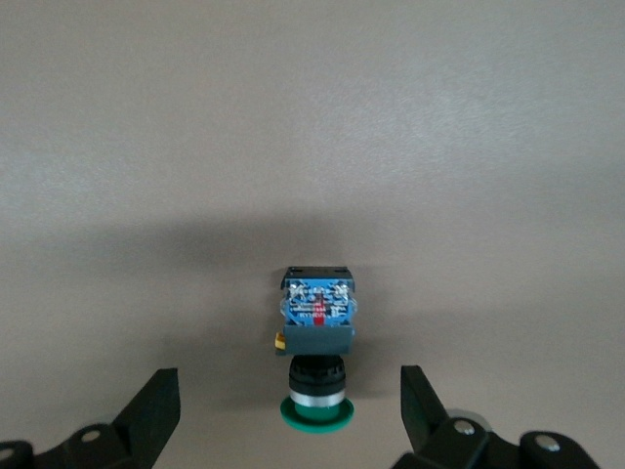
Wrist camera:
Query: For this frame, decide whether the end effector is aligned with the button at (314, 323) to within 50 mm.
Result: yes
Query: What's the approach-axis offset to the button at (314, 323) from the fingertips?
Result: about 0.7 in
